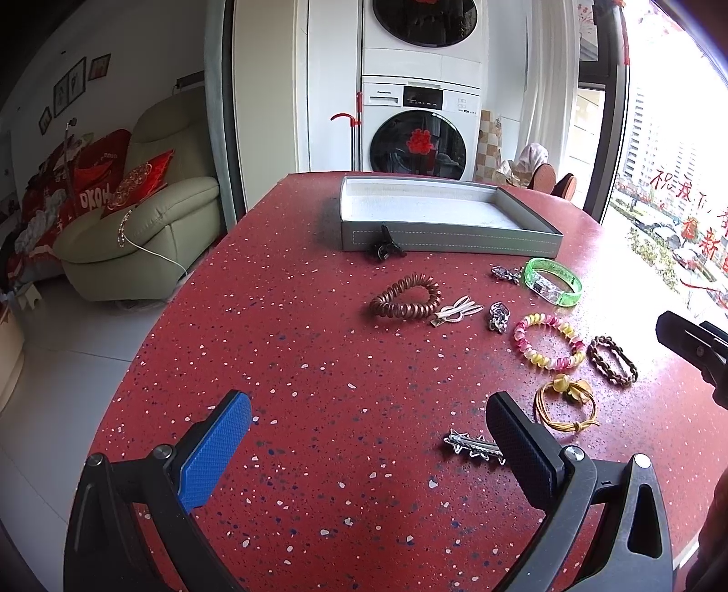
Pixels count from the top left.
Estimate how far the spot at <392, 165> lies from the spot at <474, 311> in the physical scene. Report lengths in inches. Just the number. 51.1
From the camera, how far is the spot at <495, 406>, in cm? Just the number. 9.8
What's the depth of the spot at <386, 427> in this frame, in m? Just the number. 0.155
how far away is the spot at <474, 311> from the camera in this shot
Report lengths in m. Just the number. 0.234
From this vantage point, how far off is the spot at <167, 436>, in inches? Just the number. 5.4
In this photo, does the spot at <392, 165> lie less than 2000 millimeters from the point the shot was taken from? Yep
